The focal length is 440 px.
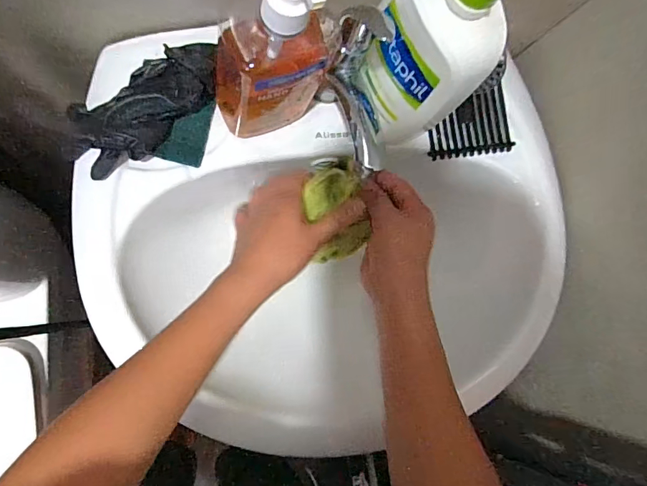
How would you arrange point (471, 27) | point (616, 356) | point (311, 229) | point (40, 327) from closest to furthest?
point (471, 27) < point (311, 229) < point (616, 356) < point (40, 327)

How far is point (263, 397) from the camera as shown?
41.1 centimetres

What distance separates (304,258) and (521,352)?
9.99 inches

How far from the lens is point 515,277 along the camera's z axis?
0.481 m

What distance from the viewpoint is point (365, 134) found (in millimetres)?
357

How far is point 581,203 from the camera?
0.487 meters

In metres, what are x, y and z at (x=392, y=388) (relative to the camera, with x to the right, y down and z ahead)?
(0.053, 0.118, 0.358)

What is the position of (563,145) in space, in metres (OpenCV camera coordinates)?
(0.243, -0.099, 0.496)

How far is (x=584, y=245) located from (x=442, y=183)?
6.09 inches

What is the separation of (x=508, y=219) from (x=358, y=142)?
0.216 meters

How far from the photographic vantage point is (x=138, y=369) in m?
0.274

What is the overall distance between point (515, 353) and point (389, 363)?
168 millimetres

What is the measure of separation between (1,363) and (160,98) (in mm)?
552

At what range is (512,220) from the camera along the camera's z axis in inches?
19.06

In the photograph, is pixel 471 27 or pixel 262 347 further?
pixel 262 347

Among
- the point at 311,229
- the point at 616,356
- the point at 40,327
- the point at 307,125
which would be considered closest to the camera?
the point at 311,229

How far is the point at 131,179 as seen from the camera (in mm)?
381

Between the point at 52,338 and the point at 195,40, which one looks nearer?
the point at 195,40

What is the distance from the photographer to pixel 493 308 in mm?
484

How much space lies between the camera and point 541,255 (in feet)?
1.552

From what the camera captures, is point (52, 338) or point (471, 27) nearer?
point (471, 27)

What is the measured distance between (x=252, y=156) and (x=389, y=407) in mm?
253

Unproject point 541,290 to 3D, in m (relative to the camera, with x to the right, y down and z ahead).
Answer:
(0.217, 0.050, 0.476)
